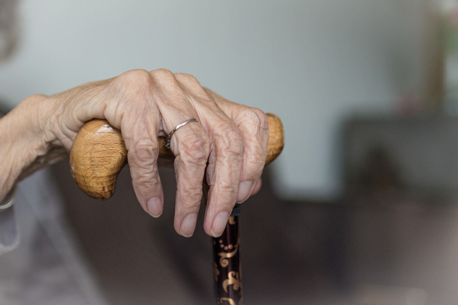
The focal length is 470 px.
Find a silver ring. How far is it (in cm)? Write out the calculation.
Location: (174, 129)
Edge pixels: (164, 144), (194, 118)
Span in the image = sqrt((194 - 164)**2 + (144 - 118)**2) = 40 px
Physical span ~ 2.1 cm
Distance from the camera = focal length * physical span / span in the image = 470 * 2.1 / 40 = 24.7 cm
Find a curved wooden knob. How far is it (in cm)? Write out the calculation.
Location: (112, 155)
Edge pixels: (70, 163), (282, 135)
Span in the image = sqrt((282 - 70)**2 + (163 - 135)**2) = 214 px
Physical span ~ 10.5 cm
Distance from the camera = focal length * physical span / span in the image = 470 * 10.5 / 214 = 23.1 cm
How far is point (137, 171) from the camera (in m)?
0.238
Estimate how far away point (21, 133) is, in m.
0.305
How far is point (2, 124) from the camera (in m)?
0.299
